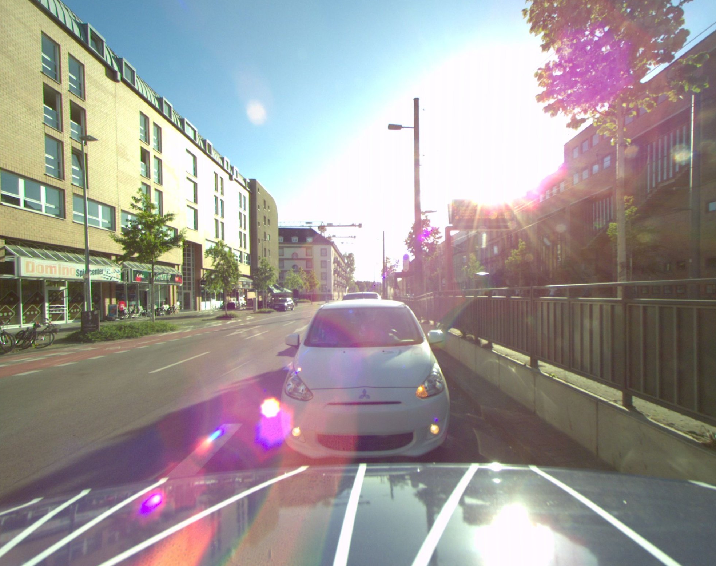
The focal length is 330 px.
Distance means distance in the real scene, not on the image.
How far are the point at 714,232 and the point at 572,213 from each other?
61.2ft

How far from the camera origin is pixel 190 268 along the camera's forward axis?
36321mm

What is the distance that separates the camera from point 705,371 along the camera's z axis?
1.87 meters

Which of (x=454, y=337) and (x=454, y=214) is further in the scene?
(x=454, y=214)

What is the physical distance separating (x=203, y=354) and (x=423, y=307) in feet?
23.8

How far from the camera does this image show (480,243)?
78.4m

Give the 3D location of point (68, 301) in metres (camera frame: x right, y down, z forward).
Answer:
(-17.87, 1.16, 20.85)

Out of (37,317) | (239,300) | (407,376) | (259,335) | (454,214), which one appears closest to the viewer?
(407,376)

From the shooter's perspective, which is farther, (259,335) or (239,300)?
(239,300)

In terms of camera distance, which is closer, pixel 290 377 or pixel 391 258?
pixel 290 377

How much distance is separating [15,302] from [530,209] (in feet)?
196

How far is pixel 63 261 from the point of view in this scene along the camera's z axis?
20432 millimetres

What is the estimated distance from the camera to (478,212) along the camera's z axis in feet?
28.0

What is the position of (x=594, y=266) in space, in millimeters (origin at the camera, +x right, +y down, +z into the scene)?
(31691, -2115, 43867)

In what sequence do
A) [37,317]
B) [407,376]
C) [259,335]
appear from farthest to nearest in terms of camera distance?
[37,317], [259,335], [407,376]

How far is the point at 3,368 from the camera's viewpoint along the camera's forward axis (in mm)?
9329

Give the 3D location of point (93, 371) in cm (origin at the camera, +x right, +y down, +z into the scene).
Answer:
(-674, 226, 850)

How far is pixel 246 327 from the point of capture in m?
19.3

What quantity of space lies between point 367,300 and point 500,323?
27.6 feet

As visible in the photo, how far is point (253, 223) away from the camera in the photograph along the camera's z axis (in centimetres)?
5228

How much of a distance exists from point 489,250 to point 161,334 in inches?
2675

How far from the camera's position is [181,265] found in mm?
31900

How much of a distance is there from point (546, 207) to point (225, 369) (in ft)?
175
